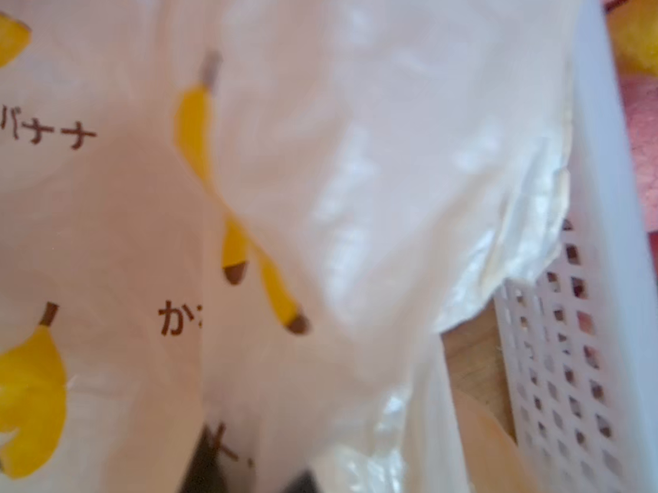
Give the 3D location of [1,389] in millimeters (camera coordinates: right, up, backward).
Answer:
(-115, -48, -125)

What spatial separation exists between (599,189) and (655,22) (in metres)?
0.129

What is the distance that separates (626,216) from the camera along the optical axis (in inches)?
4.69

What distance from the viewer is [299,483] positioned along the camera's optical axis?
7.4 centimetres

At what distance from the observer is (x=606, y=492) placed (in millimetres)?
162

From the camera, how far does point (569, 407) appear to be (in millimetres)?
171

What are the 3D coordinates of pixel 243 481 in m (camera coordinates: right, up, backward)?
(-0.016, -0.038, -0.072)

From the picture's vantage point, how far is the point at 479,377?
0.230 meters

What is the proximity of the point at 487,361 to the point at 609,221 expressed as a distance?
0.423ft

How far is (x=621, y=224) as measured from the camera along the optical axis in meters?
0.119

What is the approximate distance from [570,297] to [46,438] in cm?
18.2

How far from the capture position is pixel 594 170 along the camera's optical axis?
11.3cm

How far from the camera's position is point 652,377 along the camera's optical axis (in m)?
0.129

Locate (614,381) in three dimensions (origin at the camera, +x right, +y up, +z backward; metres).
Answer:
(0.079, -0.035, -0.139)

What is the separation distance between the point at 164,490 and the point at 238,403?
0.262ft

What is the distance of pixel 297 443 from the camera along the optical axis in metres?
0.074
